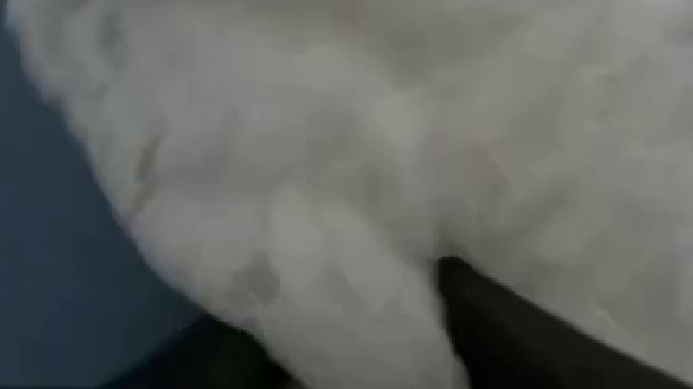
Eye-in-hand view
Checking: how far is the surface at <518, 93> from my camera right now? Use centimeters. Around 11.4 centimeters
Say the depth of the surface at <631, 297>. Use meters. Around 0.108 meters
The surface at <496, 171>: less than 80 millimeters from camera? Nope
